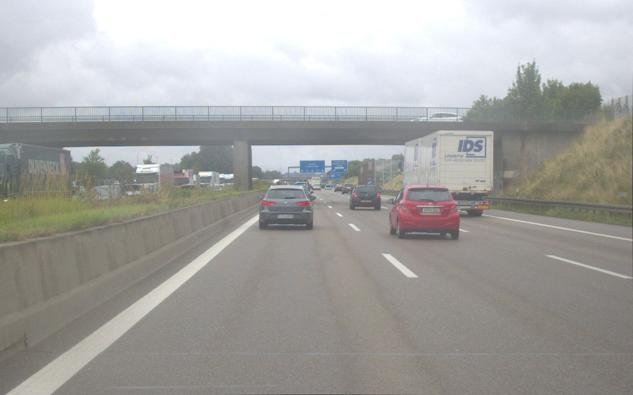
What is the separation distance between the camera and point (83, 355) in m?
10.2

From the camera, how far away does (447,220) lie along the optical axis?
1151 inches

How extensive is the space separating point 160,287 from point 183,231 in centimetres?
603

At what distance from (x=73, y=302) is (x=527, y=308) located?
566 cm

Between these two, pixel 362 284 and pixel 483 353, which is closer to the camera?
pixel 483 353

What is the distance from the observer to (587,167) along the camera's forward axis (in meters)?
76.4

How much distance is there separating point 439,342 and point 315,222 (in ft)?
75.2

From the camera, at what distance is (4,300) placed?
950 cm

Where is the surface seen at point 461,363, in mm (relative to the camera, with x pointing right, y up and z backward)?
(1270, -1467, -9789)

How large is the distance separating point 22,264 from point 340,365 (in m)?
3.05

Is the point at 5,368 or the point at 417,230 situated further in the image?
the point at 417,230

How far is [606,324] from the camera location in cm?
1265

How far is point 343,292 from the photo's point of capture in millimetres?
16343

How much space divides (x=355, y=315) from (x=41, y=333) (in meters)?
4.24

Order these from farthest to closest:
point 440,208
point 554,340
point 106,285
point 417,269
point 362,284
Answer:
point 440,208 > point 417,269 > point 362,284 > point 106,285 > point 554,340

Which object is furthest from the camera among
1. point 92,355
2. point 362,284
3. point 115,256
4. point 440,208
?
point 440,208

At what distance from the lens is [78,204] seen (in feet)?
69.3

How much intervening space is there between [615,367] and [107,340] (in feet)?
15.8

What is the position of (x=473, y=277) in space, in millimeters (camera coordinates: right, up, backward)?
(2662, -1399, -18862)

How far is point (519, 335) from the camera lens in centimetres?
1161

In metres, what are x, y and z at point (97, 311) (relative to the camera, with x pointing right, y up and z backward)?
(-2.50, -1.35, -13.01)

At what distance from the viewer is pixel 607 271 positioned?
20279 millimetres

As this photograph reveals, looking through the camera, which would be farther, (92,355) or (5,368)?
(92,355)
